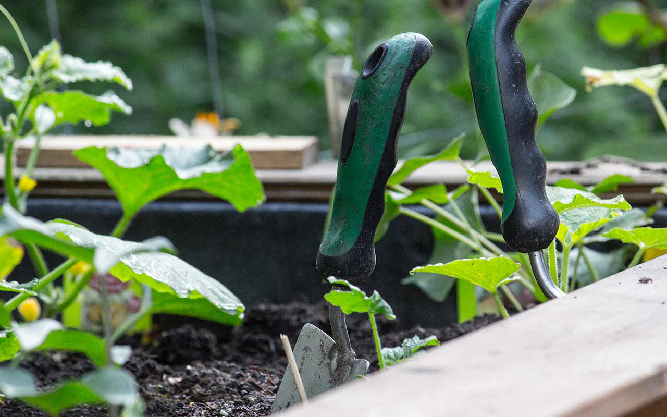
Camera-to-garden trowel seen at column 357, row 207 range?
That's 0.589 meters.
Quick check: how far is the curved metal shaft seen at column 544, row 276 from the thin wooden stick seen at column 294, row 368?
Close to 0.152 meters.
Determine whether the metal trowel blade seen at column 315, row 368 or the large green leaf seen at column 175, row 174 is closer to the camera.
The metal trowel blade, it seems.
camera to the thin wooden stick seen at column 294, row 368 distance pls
Close to 0.543 meters.
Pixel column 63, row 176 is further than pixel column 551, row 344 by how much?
Something like 0.477 meters.
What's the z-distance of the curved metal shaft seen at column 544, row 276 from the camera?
It's 0.605 meters away.
